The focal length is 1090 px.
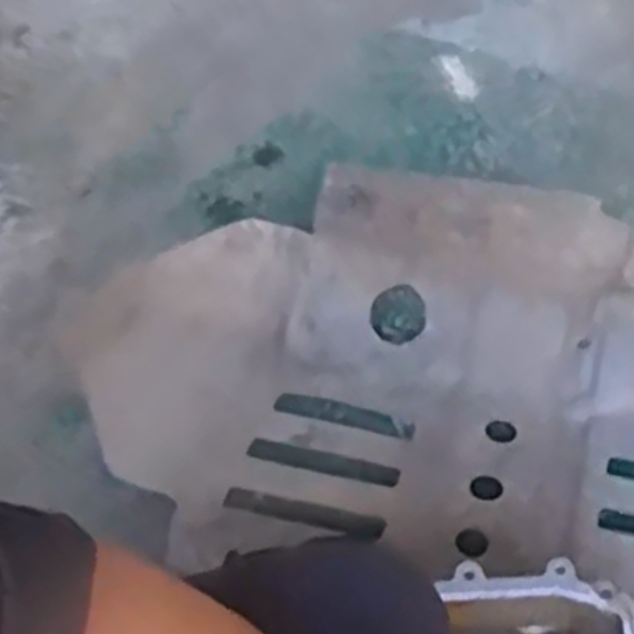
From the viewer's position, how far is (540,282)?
1.035m

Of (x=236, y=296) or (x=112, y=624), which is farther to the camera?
(x=236, y=296)

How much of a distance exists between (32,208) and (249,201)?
8.99 inches

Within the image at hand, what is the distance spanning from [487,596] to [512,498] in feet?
0.654

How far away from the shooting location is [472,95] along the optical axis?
134.2 cm

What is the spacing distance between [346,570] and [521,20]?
1.074m

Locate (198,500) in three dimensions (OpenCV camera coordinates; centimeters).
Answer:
(-10.0, 15.7, 93.9)

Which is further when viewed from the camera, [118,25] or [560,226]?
[118,25]

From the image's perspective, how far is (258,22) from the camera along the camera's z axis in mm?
1406

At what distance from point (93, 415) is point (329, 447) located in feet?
0.687

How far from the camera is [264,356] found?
3.409 feet

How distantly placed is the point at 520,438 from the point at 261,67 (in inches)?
23.74

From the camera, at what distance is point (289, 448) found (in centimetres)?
97.3

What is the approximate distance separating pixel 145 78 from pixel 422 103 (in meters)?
0.325

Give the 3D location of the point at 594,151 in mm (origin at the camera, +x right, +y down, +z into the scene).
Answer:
(318, -189, 1239)

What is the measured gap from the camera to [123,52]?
1.394 meters

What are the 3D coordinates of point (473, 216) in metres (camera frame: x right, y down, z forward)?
(0.153, -0.097, 1.061)

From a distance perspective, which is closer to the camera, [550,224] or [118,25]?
[550,224]

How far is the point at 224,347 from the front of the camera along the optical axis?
104.8 cm

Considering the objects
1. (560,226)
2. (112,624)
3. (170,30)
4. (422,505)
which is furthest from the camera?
(170,30)

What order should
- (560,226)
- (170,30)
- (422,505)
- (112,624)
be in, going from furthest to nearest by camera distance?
1. (170,30)
2. (560,226)
3. (422,505)
4. (112,624)

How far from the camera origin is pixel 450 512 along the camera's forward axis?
3.010 ft

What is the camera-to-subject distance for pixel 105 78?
141.3 centimetres
